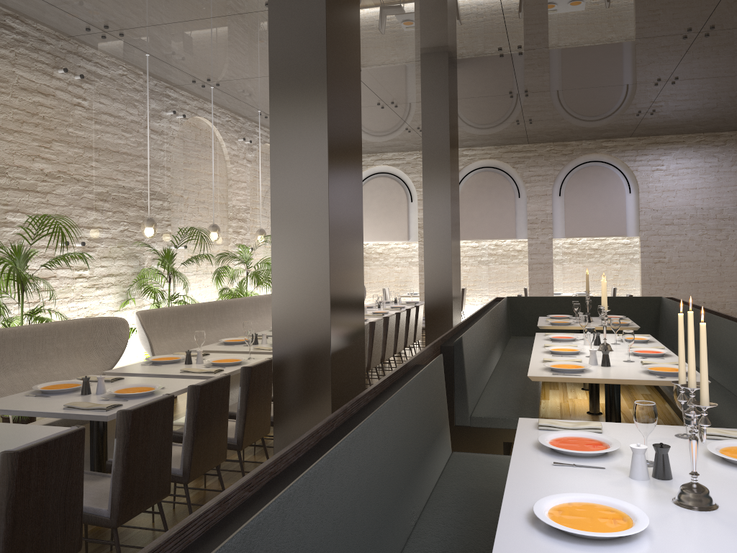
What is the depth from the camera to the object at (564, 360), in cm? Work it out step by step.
Opposite edges: (542, 360), (582, 360)
Physical span across the line of sight ≈ 29.4 cm
Apparent span = 582 − 542 = 40 px
Focal length ≈ 640 px
Distance = focal length × physical span ÷ apparent span = 640 × 29.4 ÷ 40 = 470.4 cm
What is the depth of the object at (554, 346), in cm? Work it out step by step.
Opposite edges: (543, 346), (577, 345)
Physical span across the line of sight ≈ 29.4 cm
Apparent span = √((577 − 543)² + (346 − 345)²) = 34 px
Distance = focal length × physical span ÷ apparent span = 640 × 29.4 ÷ 34 = 553.4 cm
